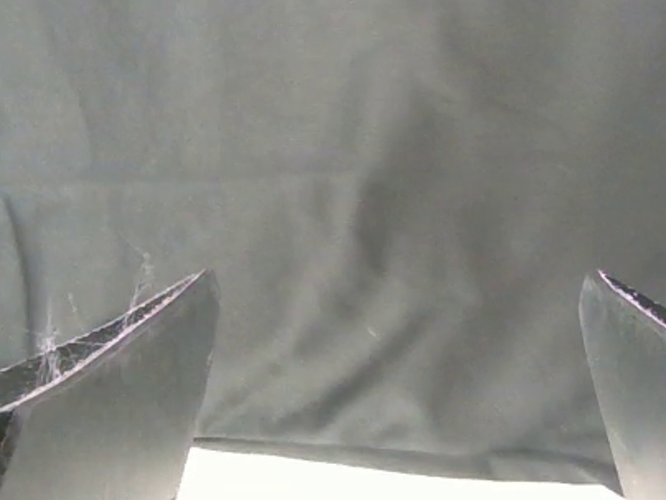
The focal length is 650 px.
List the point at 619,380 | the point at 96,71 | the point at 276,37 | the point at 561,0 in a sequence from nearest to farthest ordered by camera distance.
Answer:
the point at 619,380
the point at 561,0
the point at 276,37
the point at 96,71

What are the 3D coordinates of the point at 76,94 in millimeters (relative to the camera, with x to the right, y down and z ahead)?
(-93, -57, 241)

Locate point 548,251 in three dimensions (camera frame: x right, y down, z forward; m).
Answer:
(0.068, 0.001, 0.198)

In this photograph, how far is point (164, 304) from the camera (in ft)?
0.416

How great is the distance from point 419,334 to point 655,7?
12.6 cm

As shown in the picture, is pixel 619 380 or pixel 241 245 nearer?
pixel 619 380

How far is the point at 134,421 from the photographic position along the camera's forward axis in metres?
0.110

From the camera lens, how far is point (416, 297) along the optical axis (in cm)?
21.5

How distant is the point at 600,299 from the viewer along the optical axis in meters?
0.130

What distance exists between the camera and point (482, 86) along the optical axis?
194 mm

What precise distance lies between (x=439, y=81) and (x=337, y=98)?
0.034m

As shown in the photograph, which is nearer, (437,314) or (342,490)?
(437,314)

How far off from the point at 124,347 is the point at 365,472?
0.492ft

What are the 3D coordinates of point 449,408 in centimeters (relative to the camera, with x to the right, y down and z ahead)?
(4.0, 5.3, 22.0)

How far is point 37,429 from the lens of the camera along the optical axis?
0.273 feet

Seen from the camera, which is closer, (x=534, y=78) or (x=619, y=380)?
(x=619, y=380)

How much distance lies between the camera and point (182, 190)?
235mm

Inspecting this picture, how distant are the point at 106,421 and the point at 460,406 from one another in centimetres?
14.3

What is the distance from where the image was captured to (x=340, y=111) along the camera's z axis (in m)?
0.211

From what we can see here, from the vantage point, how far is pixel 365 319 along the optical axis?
0.223 m

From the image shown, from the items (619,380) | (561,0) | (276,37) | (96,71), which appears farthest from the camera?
(96,71)

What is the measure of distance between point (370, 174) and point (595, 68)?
0.078m

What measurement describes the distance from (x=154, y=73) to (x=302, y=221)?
74mm
